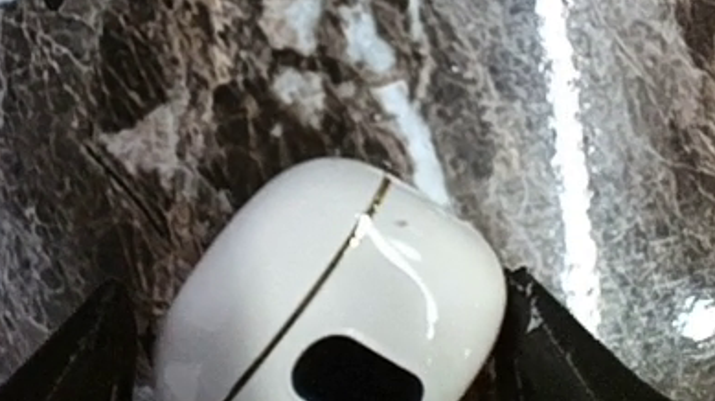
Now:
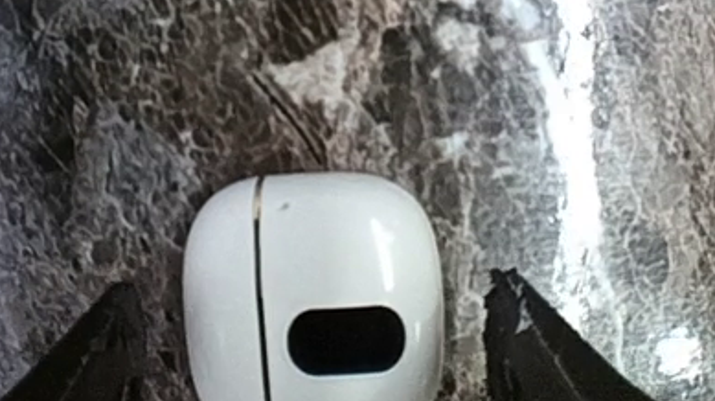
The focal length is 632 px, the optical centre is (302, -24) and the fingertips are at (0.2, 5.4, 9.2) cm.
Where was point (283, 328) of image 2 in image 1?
out of view
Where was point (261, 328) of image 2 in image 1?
out of view
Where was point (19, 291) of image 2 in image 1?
out of view
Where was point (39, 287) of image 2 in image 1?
out of view
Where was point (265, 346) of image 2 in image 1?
out of view
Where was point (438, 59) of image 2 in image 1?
[277, 115]
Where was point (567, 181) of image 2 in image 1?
[444, 241]
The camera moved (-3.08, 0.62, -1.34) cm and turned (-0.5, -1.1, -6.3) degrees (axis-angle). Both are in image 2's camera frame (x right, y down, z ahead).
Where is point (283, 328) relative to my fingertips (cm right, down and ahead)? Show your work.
Same point in image 1: out of view, so can't triangulate
Depth ≈ 8.4 cm
Right of the camera ≈ -0.3 cm
Down from the camera ≈ 5.2 cm
From the fingertips = (right, down, depth) - fingertips = (-0.3, 5.2, 8.4) - (0.2, 5.4, 9.2) = (-0.5, -0.2, -0.8) cm
Would the fingertips close on that exact spot? yes
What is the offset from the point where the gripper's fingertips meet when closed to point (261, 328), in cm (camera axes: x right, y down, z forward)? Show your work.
Same point in image 1: out of view, so can't triangulate
Depth ≈ 8.4 cm
Right of the camera ≈ -0.6 cm
Down from the camera ≈ 5.3 cm
From the fingertips = (right, down, depth) - fingertips = (-0.6, 5.3, 8.4) - (0.2, 5.4, 9.2) = (-0.8, -0.1, -0.8) cm
Would the fingertips close on that exact spot? yes
